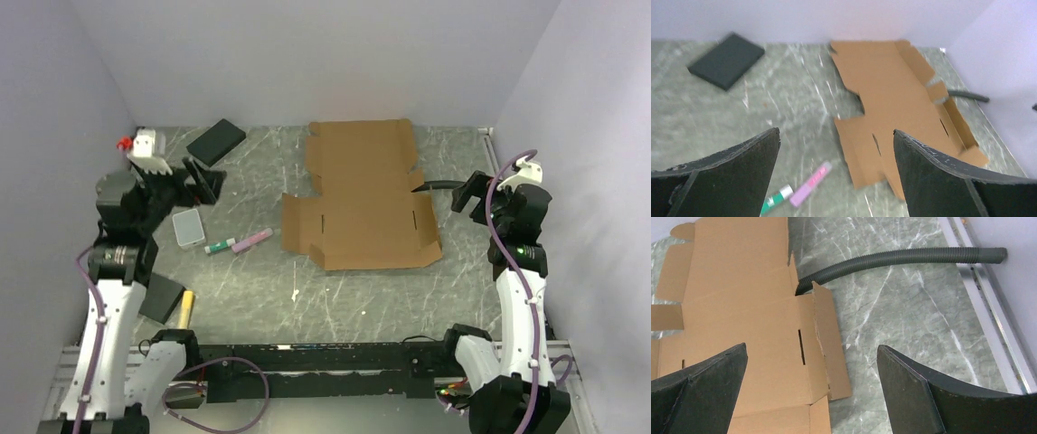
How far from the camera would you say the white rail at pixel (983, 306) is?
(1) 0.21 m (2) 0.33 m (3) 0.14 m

2

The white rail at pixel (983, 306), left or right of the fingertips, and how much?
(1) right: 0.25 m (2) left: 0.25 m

1

